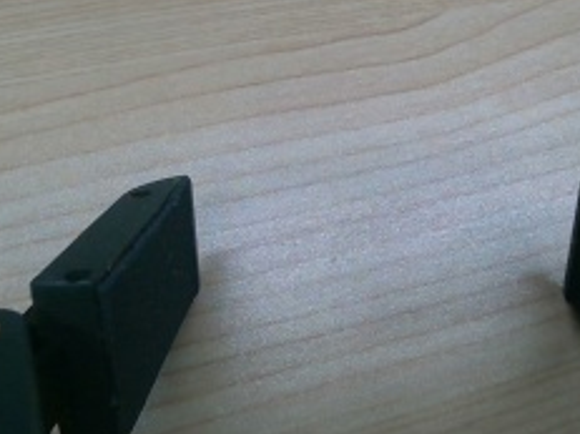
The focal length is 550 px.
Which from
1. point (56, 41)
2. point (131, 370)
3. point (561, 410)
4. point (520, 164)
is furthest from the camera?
point (56, 41)

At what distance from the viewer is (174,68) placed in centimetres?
13.4

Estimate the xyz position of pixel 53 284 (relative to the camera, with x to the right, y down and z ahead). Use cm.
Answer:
(-2.7, 0.8, 6.6)

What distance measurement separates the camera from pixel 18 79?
0.443ft

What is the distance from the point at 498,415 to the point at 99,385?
0.227 feet

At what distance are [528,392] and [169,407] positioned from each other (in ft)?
0.216

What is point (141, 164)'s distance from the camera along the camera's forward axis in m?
0.124

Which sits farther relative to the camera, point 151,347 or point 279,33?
point 279,33

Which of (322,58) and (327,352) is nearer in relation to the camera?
(327,352)

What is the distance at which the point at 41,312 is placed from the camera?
67 millimetres

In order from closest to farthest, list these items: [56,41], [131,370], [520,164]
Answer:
[131,370]
[520,164]
[56,41]

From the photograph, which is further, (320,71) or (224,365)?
(320,71)

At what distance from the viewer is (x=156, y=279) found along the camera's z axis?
80 millimetres

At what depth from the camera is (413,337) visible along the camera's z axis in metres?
0.105

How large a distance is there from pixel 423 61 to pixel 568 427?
3.40 inches

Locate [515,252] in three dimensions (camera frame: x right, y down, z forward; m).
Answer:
(0.047, 0.007, 0.111)

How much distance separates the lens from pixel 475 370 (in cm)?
10.2

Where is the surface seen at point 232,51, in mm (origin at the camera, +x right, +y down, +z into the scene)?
(-14, -42, 136)

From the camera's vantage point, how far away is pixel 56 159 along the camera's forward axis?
0.125m

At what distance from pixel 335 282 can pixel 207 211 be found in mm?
31

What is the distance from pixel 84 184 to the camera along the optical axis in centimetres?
12.2
